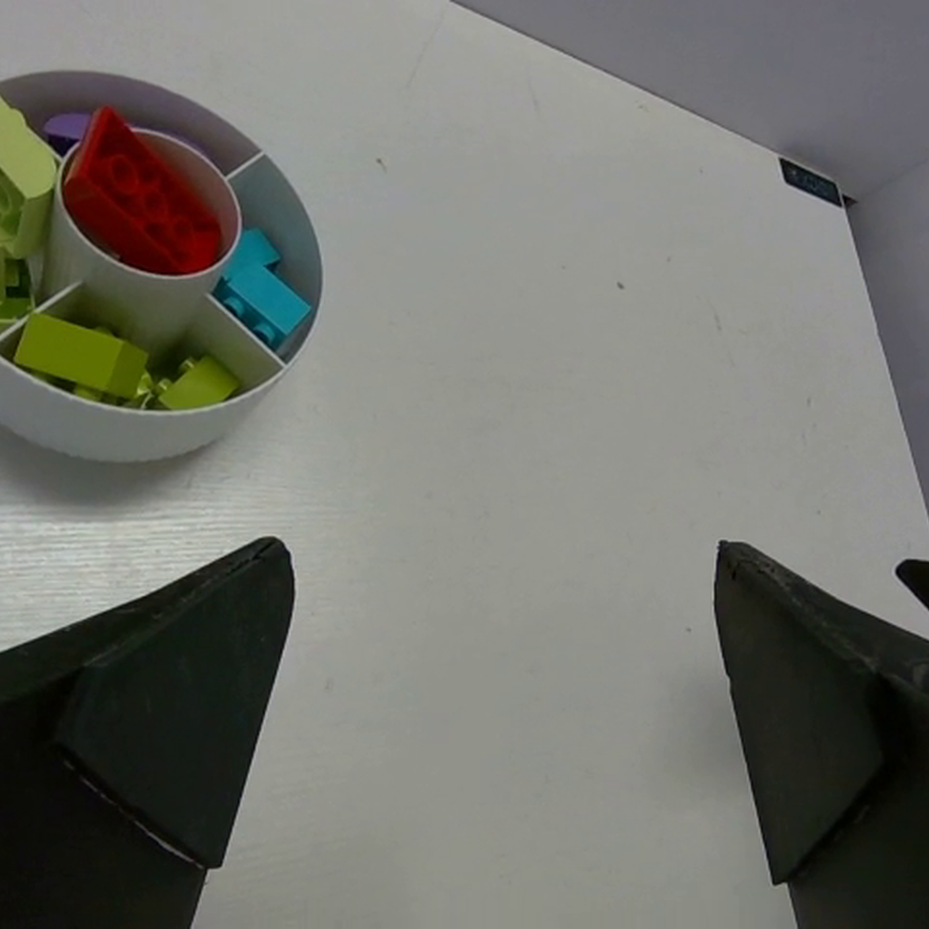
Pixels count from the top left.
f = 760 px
- What's the lateral misalignment of the red lego at x=126, y=198 relative to the jaws?
1: 14.0 cm left
2: 14.0 cm right
- 1
- Would you say the lime-green lego at x=2, y=169 is left or right of the gripper?
1: left
2: right
- 1
- What is the remaining forward travel for the fingers to reach the red lego at x=126, y=198?
1: 5.8 cm
2: 8.2 cm
3: 16.4 cm
4: 11.6 cm
- 3
- How far in the gripper's pointing direction does the lime-green lego at x=2, y=169 lie beyond the fingertips?
1: 8.3 cm
2: 16.0 cm
- 2
